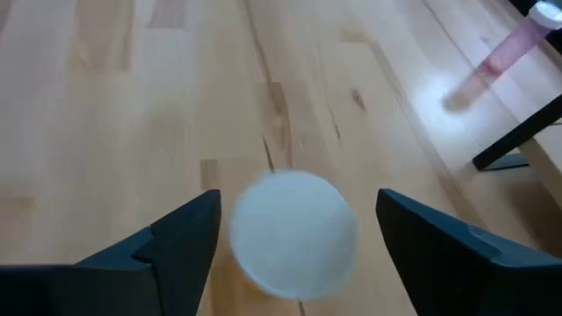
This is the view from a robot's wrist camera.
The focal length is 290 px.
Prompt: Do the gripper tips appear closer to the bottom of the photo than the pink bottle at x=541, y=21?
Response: yes

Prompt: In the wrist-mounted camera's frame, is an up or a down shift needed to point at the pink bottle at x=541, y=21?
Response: up

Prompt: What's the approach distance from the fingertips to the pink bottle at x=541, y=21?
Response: 167 mm

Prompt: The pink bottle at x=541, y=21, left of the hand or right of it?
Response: right

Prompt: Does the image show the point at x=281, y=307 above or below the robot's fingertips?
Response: below

